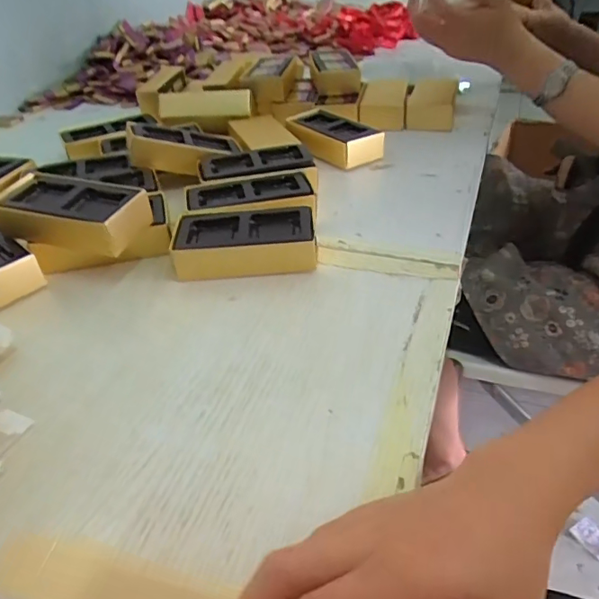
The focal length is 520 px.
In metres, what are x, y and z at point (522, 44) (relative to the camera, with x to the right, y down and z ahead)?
(0.270, -0.310, 0.629)

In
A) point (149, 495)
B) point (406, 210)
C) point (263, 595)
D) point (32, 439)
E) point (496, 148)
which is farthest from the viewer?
point (496, 148)

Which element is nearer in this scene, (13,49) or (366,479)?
(366,479)

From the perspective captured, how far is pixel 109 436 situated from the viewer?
0.31m

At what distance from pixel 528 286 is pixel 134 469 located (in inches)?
22.97

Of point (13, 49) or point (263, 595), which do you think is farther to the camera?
point (13, 49)

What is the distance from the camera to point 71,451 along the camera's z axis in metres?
0.30

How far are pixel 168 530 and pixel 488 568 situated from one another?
0.502 ft

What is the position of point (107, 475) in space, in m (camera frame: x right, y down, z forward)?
(-0.107, 0.098, 0.288)

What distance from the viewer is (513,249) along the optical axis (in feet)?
2.48

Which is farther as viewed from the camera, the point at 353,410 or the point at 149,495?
the point at 353,410

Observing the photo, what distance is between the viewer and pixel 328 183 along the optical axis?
1.761ft

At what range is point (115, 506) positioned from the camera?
0.27m

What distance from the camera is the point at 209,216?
0.44 m

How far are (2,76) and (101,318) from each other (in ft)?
2.05

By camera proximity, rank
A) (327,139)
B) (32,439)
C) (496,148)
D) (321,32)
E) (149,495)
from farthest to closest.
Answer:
(496,148) > (321,32) > (327,139) > (32,439) > (149,495)

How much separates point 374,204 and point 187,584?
384 millimetres

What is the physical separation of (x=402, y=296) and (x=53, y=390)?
253mm

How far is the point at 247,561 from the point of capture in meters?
0.24

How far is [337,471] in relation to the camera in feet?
0.93

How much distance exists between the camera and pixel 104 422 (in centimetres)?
31.8

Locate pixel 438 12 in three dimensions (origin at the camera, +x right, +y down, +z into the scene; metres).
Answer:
(0.149, -0.308, 0.555)

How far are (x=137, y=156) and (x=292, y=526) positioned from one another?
0.41 m
